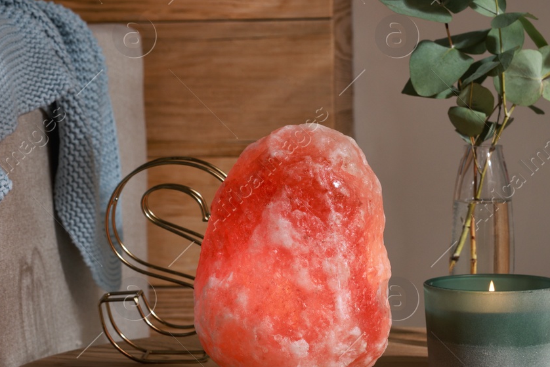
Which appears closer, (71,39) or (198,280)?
(198,280)

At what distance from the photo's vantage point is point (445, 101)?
146 centimetres

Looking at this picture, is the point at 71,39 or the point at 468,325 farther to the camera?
the point at 71,39

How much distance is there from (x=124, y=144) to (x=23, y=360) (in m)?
0.42

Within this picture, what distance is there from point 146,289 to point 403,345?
0.60 m

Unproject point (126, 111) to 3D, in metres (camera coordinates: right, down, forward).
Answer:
(-0.22, -0.11, 1.32)

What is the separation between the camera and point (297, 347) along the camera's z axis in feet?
2.10

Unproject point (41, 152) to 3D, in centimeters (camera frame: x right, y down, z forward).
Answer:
(-27, -4, 103)

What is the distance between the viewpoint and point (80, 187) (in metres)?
1.07

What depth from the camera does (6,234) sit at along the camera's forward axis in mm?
930

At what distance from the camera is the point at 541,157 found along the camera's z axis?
1420 mm

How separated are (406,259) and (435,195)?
12 cm

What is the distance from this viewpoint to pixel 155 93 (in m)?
1.41

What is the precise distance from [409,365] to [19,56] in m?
0.52

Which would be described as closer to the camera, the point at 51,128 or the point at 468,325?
the point at 468,325

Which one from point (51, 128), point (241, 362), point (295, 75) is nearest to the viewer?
point (241, 362)

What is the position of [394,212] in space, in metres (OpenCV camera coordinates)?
(0.20, 0.05, 1.47)

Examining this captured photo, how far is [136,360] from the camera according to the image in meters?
0.82

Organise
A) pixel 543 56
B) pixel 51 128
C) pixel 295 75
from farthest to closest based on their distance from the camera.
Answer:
pixel 295 75, pixel 51 128, pixel 543 56

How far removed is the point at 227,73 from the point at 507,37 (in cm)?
65

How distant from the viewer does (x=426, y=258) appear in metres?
1.47

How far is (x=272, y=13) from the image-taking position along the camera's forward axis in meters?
1.36

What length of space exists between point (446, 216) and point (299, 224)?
2.82 ft
